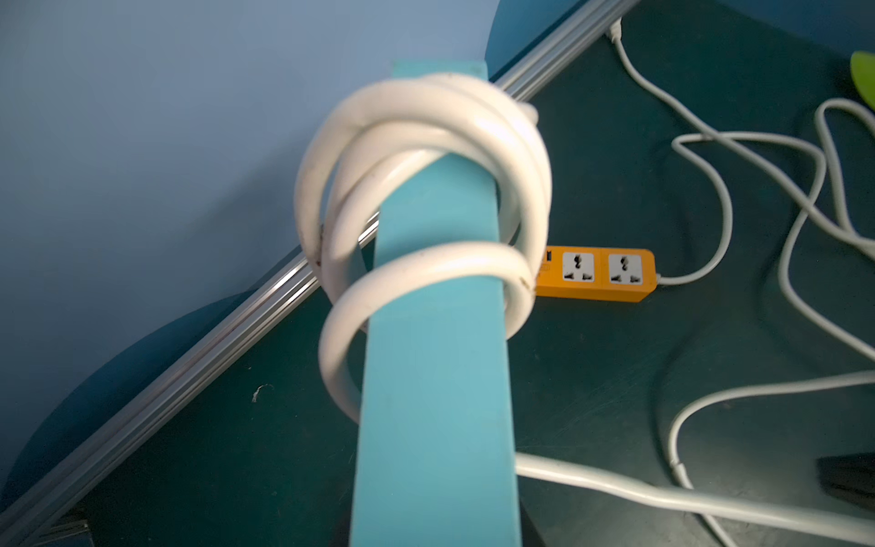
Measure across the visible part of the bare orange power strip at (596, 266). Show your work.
Physical span ≈ 5.4 cm
Edge pixels: (596, 299), (597, 248)
Span in pixels = √((597 - 596)² + (299 - 248)²) = 51 px
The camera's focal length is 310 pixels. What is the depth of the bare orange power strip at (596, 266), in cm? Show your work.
Depth = focal length · physical span / span in pixels = 310 · 5.4 / 51 = 32.8 cm
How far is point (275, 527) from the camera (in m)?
0.346
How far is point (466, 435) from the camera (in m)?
0.060
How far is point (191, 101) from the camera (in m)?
0.218
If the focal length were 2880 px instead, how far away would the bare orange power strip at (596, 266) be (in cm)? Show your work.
Depth = focal length · physical span / span in pixels = 2880 · 5.4 / 51 = 304.9 cm
